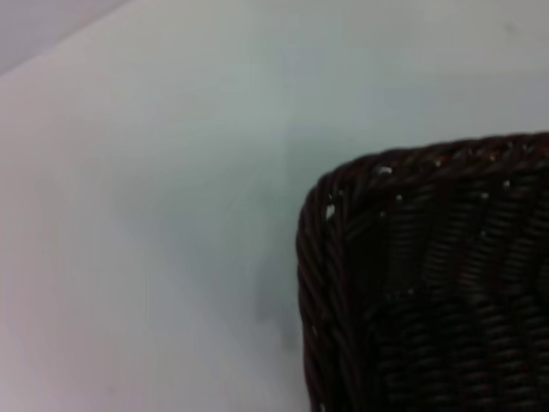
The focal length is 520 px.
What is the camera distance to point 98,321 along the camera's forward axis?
13.58 inches

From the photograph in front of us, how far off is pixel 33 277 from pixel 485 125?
33.8 cm

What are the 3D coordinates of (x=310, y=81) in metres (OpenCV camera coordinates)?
(0.033, -0.100, 0.411)

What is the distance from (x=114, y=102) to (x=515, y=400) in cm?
34.6

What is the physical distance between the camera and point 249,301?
1.140 ft

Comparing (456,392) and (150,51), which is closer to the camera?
(456,392)

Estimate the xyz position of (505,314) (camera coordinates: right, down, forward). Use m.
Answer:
(0.149, 0.067, 0.331)

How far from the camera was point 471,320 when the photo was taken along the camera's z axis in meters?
0.330

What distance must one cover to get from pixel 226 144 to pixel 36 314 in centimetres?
17.5

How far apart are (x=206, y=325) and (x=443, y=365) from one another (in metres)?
0.150

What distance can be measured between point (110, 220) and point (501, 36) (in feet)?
1.097

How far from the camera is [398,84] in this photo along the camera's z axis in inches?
15.98

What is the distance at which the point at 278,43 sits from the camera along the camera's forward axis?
16.80 inches

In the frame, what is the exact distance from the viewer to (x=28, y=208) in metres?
0.380

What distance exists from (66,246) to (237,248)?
0.119 meters

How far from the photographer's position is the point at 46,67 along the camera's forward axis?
0.431 m

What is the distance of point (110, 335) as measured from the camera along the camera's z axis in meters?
0.341

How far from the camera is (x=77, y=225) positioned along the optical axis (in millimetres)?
373

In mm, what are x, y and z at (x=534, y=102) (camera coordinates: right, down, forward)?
(199, -79, 394)

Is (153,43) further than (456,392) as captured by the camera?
Yes
